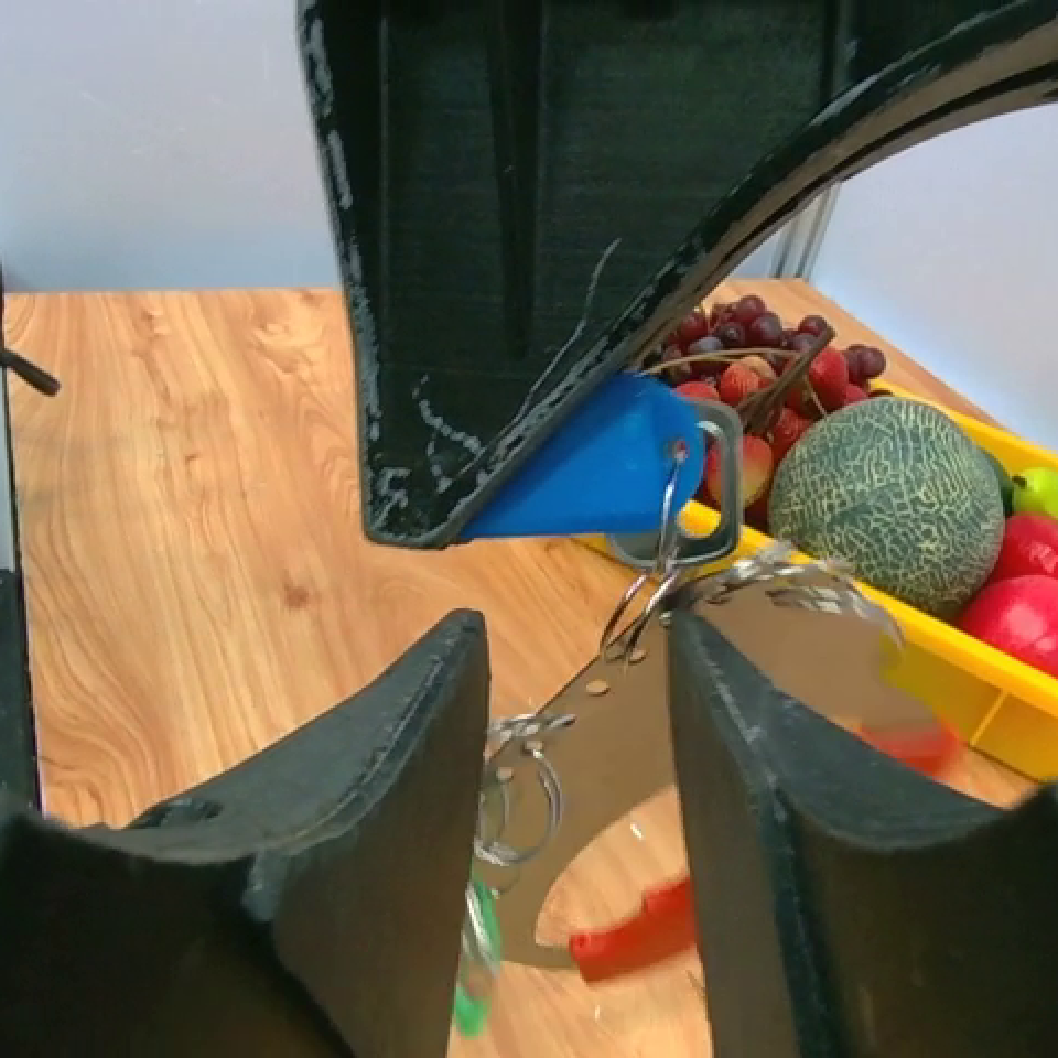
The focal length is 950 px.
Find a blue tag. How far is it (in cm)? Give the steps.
Position in the image: (587, 486)
Endpoints: (547, 441), (638, 532)
Span in pixels = sqrt((638 - 547)**2 + (532 - 441)**2) = 129 px
True span ~ 1.8 cm
Depth = focal length * true span / span in pixels = 950 * 1.8 / 129 = 13.3 cm
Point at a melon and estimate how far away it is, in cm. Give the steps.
Position in the image: (887, 483)
Endpoints: (798, 444), (999, 544)
Span in pixels = sqrt((999 - 798)**2 + (544 - 444)**2) = 225 px
True span ~ 10.9 cm
Depth = focal length * true span / span in pixels = 950 * 10.9 / 225 = 46.0 cm
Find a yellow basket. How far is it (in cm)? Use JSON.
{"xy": [1015, 710], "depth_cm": 43.6}
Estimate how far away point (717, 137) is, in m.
0.11
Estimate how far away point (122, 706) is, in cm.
39.0
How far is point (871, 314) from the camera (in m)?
0.93
